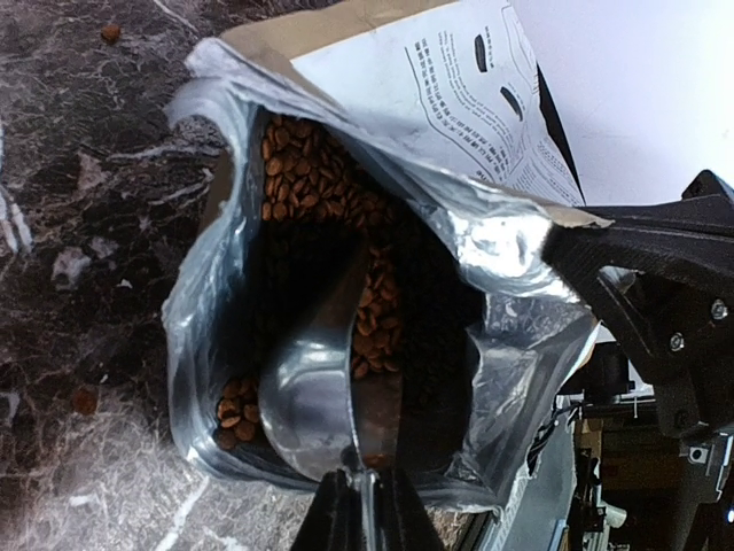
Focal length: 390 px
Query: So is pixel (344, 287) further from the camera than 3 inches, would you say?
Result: yep
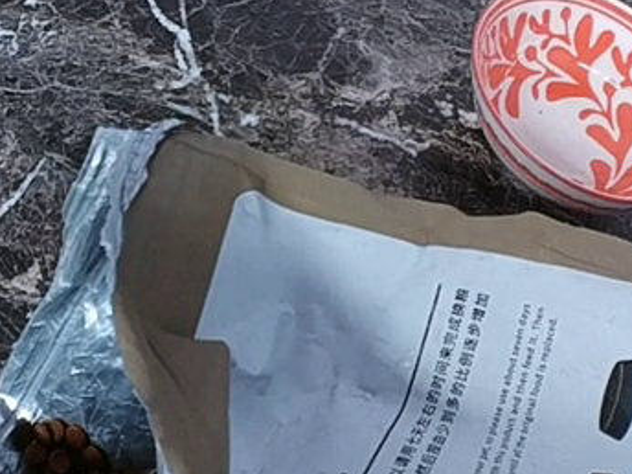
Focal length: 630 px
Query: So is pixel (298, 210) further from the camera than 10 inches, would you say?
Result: nope
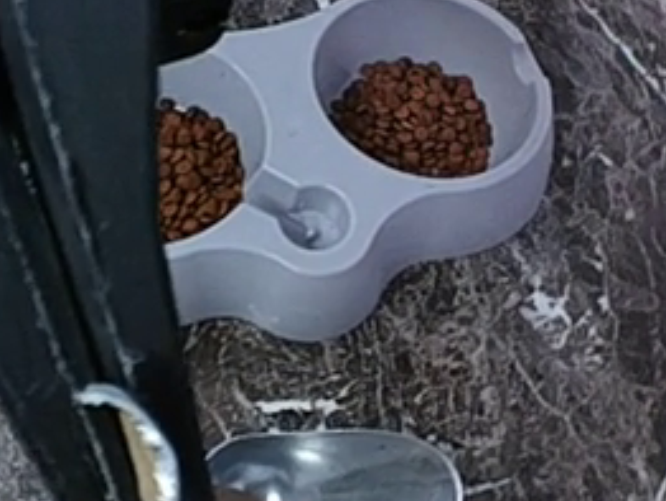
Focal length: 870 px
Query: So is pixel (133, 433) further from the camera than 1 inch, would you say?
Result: yep
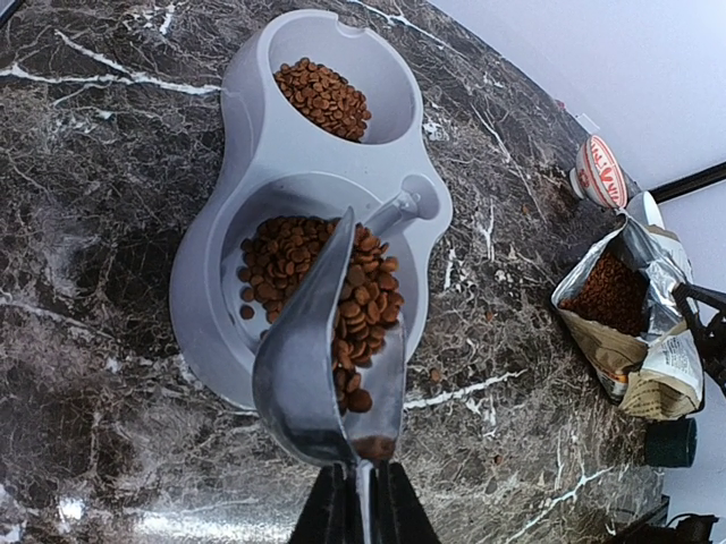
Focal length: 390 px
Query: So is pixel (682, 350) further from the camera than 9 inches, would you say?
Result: yep
